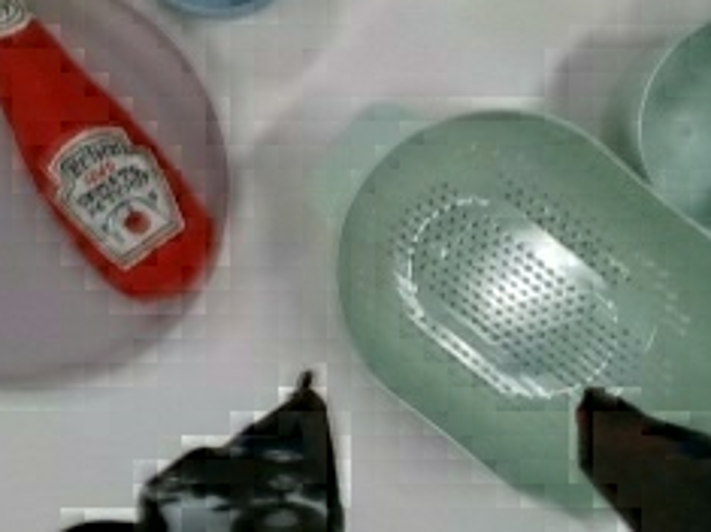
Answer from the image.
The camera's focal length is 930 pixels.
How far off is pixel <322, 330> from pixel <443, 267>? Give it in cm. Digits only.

8.7

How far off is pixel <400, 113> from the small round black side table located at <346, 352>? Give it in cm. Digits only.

not in frame

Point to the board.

can't see any board

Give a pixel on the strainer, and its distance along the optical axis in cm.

<549, 297>, 55.7 cm

